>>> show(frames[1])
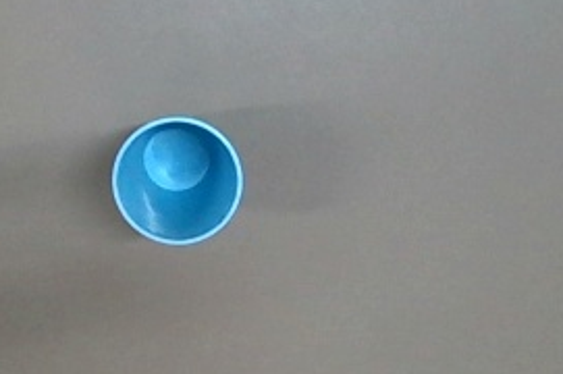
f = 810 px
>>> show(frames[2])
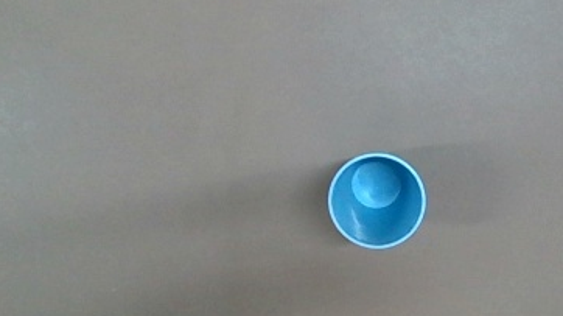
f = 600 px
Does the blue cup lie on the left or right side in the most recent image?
right
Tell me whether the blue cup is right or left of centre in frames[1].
left
